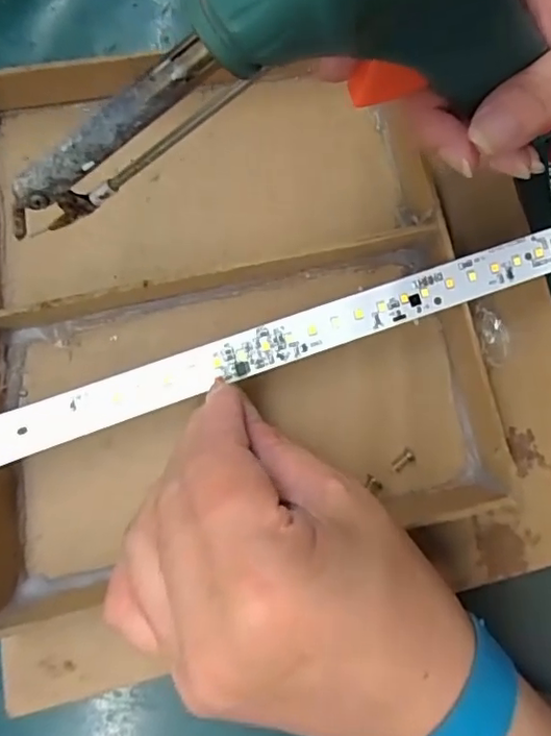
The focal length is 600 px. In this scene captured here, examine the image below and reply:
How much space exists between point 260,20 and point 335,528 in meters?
0.149

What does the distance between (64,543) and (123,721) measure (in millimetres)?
69

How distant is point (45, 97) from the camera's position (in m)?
0.272

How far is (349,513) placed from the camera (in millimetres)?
207

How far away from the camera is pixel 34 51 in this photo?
0.289 meters

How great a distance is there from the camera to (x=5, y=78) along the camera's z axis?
25.3cm

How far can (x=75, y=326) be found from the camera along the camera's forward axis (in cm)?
27.8

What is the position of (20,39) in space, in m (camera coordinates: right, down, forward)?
(-0.134, -0.172, 0.290)

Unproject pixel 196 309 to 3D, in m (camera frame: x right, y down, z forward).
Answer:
(-0.036, -0.030, 0.279)

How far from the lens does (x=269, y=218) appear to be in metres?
0.283

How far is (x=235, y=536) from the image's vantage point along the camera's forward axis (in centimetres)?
18.1

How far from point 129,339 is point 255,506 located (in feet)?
0.394

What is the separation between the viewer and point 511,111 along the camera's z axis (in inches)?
6.90

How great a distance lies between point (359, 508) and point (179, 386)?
0.085 metres

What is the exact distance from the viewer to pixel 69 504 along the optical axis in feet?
0.914

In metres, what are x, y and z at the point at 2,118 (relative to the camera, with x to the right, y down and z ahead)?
(-0.134, -0.124, 0.283)

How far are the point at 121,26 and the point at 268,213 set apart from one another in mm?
133

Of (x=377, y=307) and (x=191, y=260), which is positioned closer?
(x=377, y=307)

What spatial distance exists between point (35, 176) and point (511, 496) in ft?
0.683
